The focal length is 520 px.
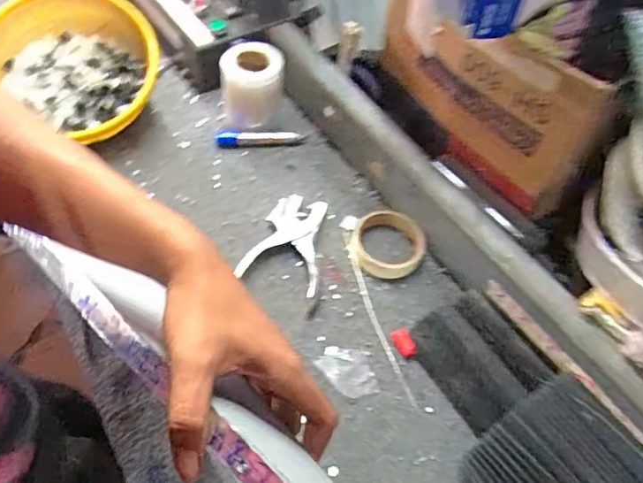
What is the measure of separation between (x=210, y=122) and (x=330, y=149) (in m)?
0.179

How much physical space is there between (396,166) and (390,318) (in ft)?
0.599

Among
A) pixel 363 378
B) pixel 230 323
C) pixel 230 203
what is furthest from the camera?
pixel 230 203

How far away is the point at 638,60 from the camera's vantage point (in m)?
0.477

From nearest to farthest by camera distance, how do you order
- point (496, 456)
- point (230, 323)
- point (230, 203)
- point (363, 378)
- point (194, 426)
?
point (194, 426) → point (230, 323) → point (496, 456) → point (363, 378) → point (230, 203)

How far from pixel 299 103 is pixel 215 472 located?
0.514 metres

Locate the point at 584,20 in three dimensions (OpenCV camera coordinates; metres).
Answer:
(0.273, -0.229, 0.560)

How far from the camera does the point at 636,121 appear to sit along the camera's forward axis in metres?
0.497

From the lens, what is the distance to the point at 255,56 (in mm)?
693

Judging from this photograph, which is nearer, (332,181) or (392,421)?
(392,421)

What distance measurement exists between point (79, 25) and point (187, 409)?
27.05 inches

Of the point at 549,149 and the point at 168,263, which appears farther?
the point at 549,149

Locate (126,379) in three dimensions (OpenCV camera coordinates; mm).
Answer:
(-200, 142, 522)

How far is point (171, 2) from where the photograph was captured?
0.800m

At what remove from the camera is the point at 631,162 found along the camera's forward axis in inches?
19.68

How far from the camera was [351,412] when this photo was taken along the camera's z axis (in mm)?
532

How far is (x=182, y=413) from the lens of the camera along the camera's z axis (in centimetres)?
28.0

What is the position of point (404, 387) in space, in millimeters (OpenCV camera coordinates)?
(87, 153, 554)

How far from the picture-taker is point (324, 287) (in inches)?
23.86

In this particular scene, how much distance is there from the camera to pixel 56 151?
334mm

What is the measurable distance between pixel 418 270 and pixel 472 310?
9.4 centimetres

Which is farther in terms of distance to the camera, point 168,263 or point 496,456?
point 496,456

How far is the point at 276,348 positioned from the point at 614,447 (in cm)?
34.4
